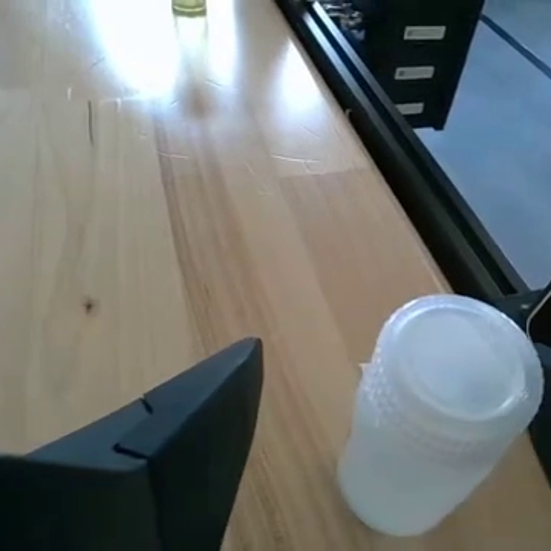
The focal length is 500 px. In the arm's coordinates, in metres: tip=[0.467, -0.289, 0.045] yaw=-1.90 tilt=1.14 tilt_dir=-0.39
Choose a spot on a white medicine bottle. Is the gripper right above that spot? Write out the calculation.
White medicine bottle: pixel (443, 414)
Going straight down, the gripper lands at: (392, 367)
Offset right in the image ≈ 0.005 m
Offset up in the image ≈ -0.018 m
Image right, in the arm's axes = (cos(yaw), sin(yaw)) = (cos(-1.90), sin(-1.90)) = (-0.323, -0.946)
Image up, in the arm's axes = (-sin(yaw), cos(yaw)) = (0.946, -0.323)
Move = offset right × image right + offset up × image up = 0.005 × (-0.323, -0.946) + (-0.018) × (0.946, -0.323) = (-0.019, 0.001) m
New position = tip + move = (0.467, -0.289) + (-0.019, 0.001) = (0.448, -0.288) m
Distance to move = √((-0.019)² + 0.001²) = 0.019 m
Lined up (within 0.02 m)? 0.019 < 0.02, so yes
